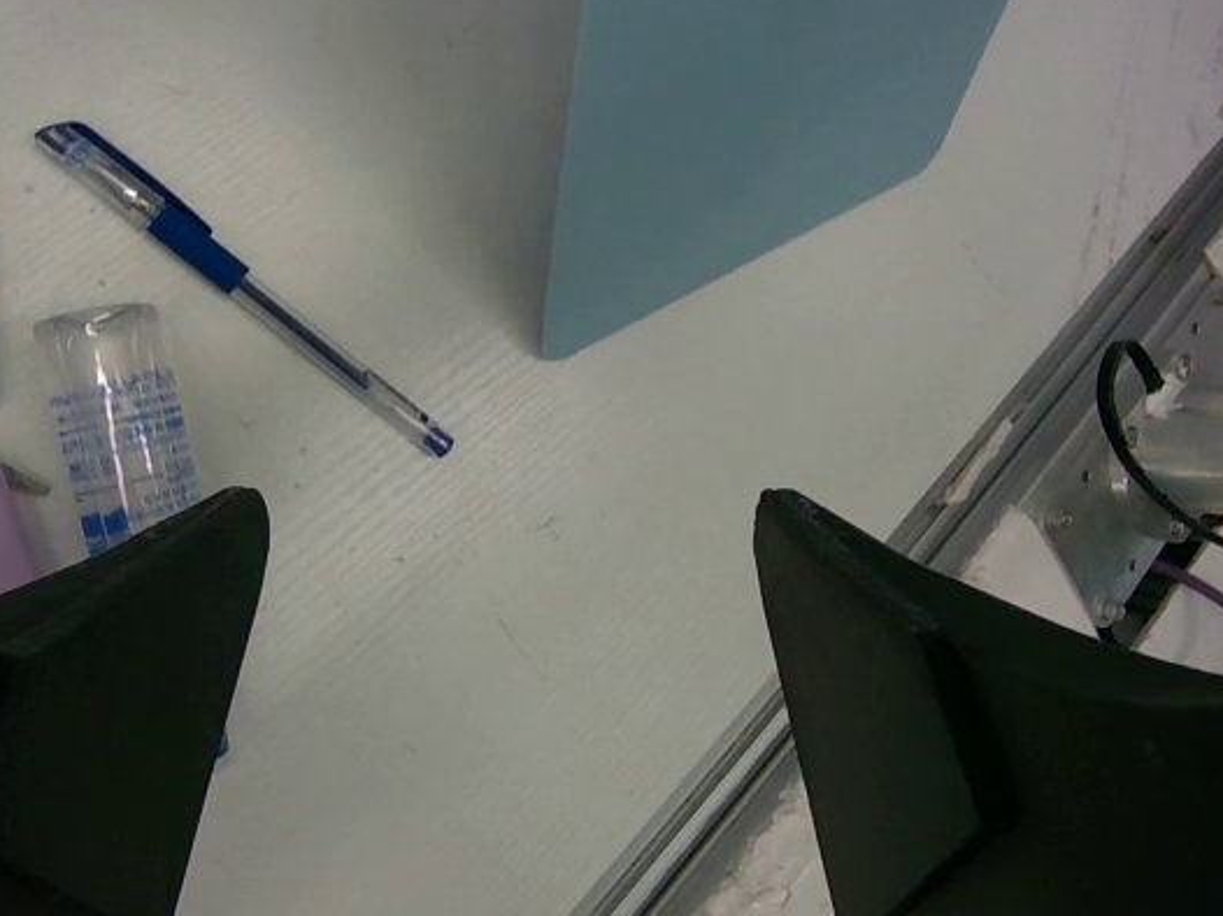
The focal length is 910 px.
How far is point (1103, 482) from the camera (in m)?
0.447
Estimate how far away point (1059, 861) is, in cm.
6.4
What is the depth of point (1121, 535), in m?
0.455
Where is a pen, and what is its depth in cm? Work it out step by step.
Location: (142, 198)
Opposite edges: (50, 126), (451, 447)
Size in pixels = √((451 − 50)² + (447 − 126)²) = 514 px
True size ≈ 14.8 cm
Depth = focal length × true size / size in pixels = 910 × 14.8 / 514 = 26.2 cm
